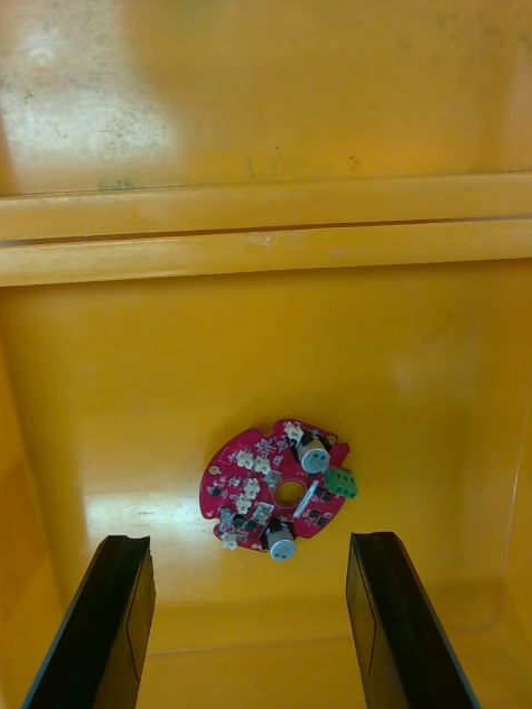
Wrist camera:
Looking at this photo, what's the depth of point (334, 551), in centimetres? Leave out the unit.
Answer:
29.1
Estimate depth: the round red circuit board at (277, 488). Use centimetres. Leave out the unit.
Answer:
26.7
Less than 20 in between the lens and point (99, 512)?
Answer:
yes
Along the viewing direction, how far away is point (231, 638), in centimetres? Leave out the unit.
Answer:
30.9
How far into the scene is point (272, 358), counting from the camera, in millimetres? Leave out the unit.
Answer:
246
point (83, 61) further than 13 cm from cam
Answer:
yes
